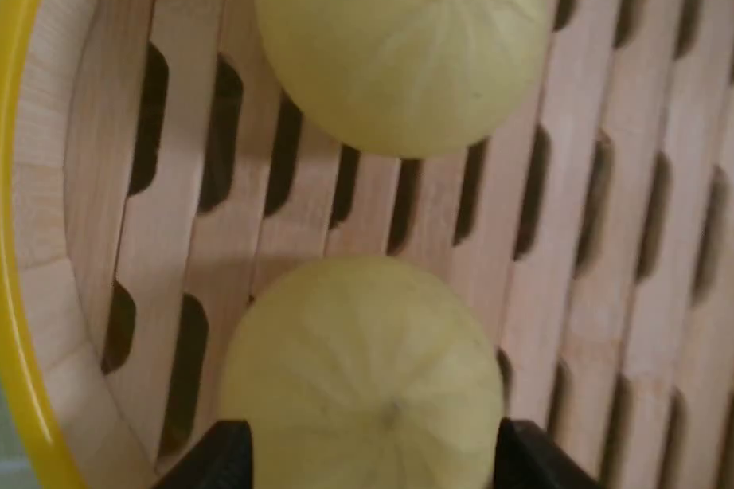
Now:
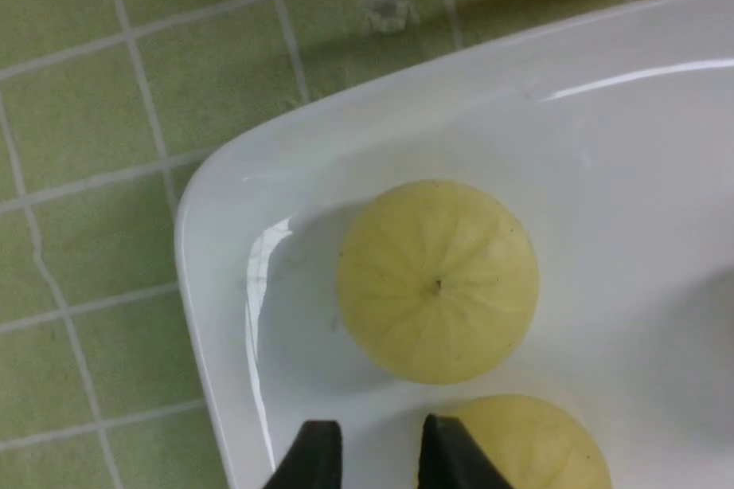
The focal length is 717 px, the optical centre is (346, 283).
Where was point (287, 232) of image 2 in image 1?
out of view
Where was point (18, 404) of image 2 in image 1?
out of view
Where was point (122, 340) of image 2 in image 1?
out of view
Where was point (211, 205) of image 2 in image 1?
out of view
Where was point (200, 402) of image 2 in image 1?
out of view
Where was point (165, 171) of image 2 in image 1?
out of view
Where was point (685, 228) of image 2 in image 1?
out of view
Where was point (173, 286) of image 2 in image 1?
out of view
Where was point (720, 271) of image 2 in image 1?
out of view
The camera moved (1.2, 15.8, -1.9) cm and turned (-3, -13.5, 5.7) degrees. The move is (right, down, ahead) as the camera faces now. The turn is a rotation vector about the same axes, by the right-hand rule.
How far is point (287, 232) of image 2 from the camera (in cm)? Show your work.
Same point in image 1: out of view, so can't triangulate
Depth by eye ~ 21.8 cm
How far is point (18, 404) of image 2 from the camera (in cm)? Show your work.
Same point in image 1: out of view, so can't triangulate
Depth by eye ~ 25.2 cm
